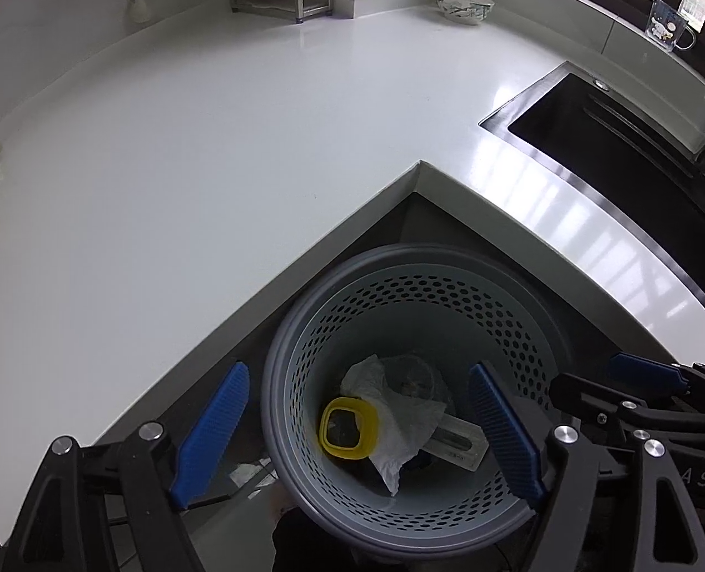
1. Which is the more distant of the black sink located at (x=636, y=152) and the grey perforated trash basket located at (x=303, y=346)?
the black sink
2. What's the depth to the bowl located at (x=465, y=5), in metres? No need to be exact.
0.44 metres
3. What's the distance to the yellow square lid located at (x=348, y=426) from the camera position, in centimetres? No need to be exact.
39 centimetres
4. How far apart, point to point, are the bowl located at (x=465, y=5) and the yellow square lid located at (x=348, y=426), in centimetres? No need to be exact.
72 centimetres
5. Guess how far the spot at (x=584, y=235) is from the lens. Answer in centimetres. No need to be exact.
23 centimetres
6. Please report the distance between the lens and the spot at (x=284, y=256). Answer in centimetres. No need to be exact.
21 centimetres
